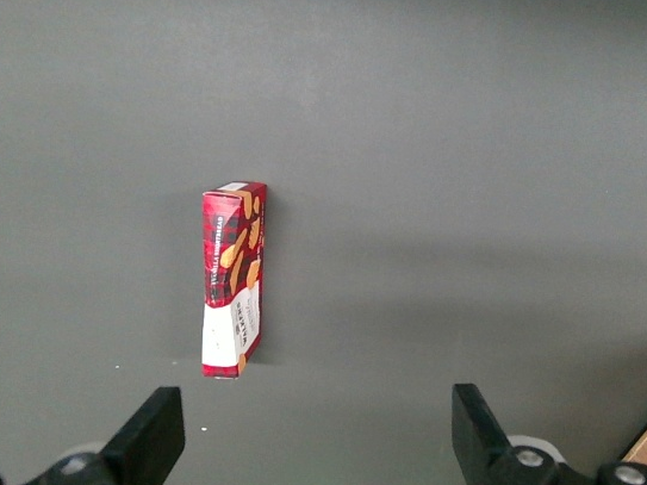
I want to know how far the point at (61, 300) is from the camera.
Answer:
22.9 in
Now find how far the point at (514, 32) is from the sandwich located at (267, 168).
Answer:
not in frame
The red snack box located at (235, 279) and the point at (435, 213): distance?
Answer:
9.4 in
